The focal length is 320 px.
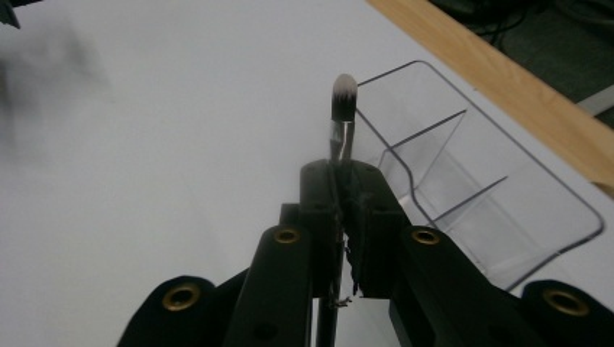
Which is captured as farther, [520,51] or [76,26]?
[520,51]

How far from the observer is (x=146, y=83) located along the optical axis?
0.326 meters

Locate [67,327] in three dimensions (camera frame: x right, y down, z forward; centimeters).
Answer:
(-16.0, 10.3, 20.9)

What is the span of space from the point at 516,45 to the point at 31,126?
64.27 inches

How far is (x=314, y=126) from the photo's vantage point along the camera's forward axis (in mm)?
298

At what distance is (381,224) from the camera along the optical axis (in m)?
0.077

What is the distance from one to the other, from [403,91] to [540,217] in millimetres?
113

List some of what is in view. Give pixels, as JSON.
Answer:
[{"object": "brush", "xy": [343, 101]}, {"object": "clear compartmented organizer", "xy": [465, 180]}]

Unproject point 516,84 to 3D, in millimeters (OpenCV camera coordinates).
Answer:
(241, -102, 358)

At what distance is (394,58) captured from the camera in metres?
0.348

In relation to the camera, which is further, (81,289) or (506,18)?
(506,18)

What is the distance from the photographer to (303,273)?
0.061 m

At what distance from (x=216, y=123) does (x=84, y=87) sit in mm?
150

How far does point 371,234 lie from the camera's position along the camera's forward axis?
0.253ft

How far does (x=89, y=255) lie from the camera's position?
0.767 ft

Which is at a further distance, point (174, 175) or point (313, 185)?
point (174, 175)

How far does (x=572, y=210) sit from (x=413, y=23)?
32.5 cm

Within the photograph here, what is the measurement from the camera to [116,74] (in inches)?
13.08
